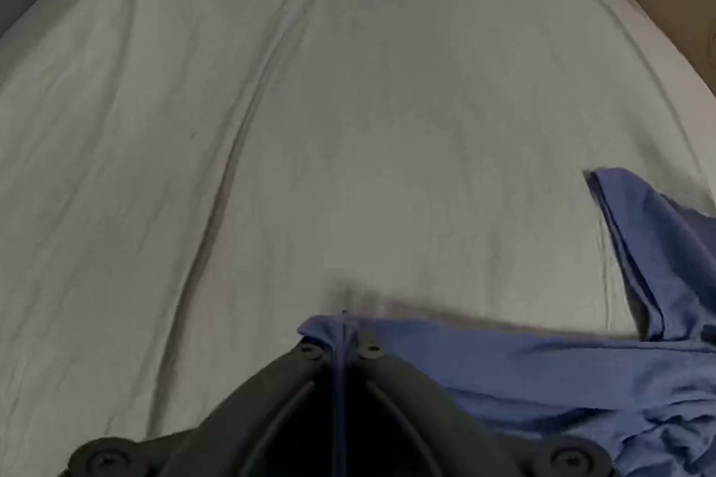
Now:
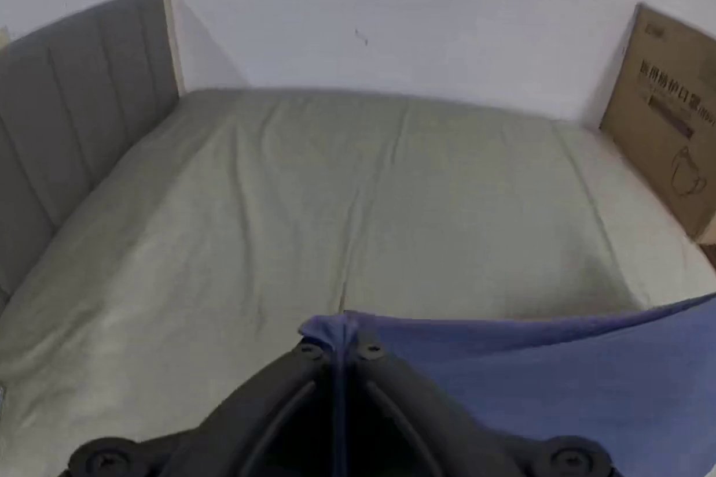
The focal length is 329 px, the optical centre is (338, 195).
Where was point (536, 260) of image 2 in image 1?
[578, 80]
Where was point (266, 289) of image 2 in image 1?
[131, 108]
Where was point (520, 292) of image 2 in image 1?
[566, 117]
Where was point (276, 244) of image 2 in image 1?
[165, 47]
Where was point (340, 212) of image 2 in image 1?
[271, 2]
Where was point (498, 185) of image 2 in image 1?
out of view
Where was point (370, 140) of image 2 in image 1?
out of view
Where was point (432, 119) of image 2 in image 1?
out of view
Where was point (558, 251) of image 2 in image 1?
[604, 77]
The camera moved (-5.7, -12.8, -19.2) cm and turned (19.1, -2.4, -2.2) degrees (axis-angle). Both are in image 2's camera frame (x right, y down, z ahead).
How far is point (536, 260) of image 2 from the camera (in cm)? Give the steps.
Match in image 1: (578, 80)
Lens distortion: too large to triangulate
Estimated depth: about 49.2 cm
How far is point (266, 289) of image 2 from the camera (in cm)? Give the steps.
Match in image 1: (131, 108)
Lens distortion: too large to triangulate
Estimated depth: about 43.9 cm
